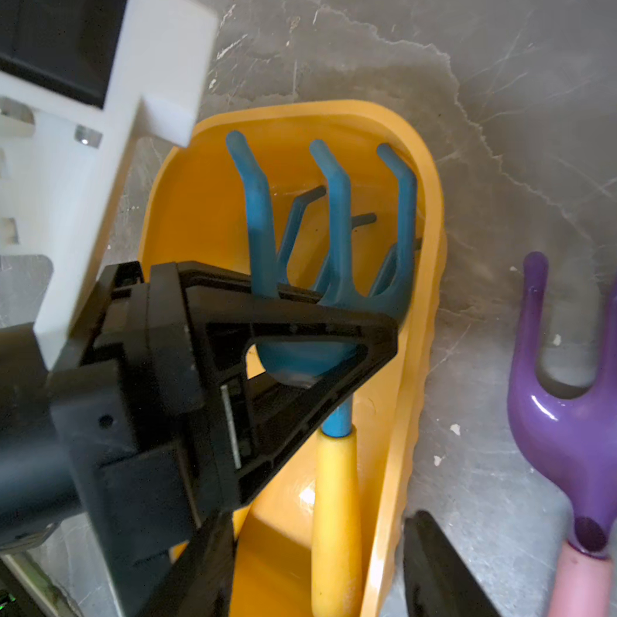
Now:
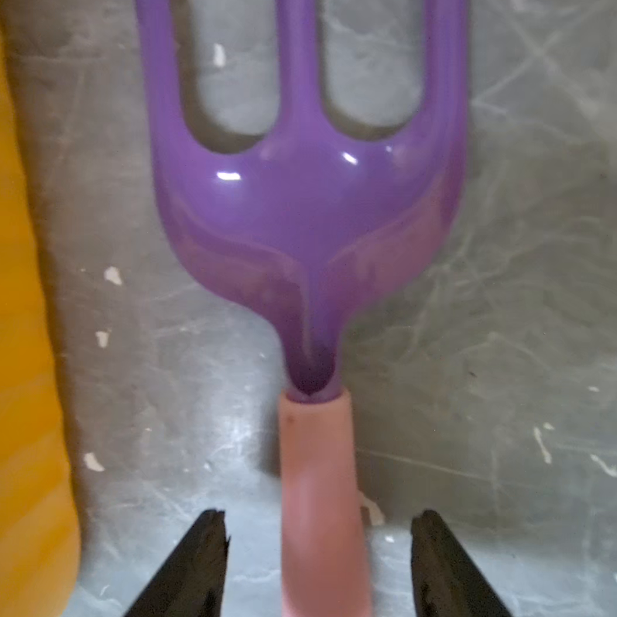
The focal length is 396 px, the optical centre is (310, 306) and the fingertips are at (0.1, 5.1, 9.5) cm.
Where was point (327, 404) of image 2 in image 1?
[597, 561]
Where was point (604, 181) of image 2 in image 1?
out of view
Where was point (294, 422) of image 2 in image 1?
[575, 564]
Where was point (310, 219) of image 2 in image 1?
[605, 449]
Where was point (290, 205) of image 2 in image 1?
[593, 436]
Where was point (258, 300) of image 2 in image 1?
[561, 481]
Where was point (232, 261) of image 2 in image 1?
[547, 454]
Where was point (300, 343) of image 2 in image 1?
[582, 516]
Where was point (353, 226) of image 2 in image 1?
out of view
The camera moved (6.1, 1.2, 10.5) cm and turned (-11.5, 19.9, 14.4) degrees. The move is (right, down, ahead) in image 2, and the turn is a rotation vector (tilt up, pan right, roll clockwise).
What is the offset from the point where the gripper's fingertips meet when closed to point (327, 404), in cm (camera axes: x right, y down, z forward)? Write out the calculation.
Match in image 1: (597, 561)
Lens distortion: small
With the camera's turn undone = (597, 561) rotated by (11.5, -19.9, -14.4) degrees = (442, 386)
Parallax in x = 442 − 327 = 115 px
Pixels from centre = 442 − 310 = 132 px
Depth = (focal length × move right − pixels from centre × move ahead) / parallax = (396 × 6.1 − 132 × 10.5) / 115 = (2415.6 − 1386) / 115 = 1029.6 / 115 = 9.0 cm
Right of the camera = (x − centre x) × depth / focal length = (327 − 310) × 9.0 / 396 = 0.4 cm
Down from the camera = (y − centre y) × depth / focal length = (404 − 306) × 9.0 / 396 = 2.2 cm
From the fingertips = (right, down, depth) − fingertips = (0.4, 2.2, 9.0) − (0.1, 5.1, 9.5) = (0.3, -2.9, -0.5) cm
Is that point where the fingertips would close? no
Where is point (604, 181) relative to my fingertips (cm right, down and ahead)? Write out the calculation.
Match in image 1: out of view, so can't triangulate
Depth ≈ 8.6 cm
Right of the camera ≈ 6.4 cm
Down from the camera ≈ -2.5 cm
From the fingertips = (right, down, depth) − fingertips = (6.4, -2.5, 8.6) − (0.1, 5.1, 9.5) = (6.3, -7.6, -0.9) cm
Is that point where the fingertips would close? no
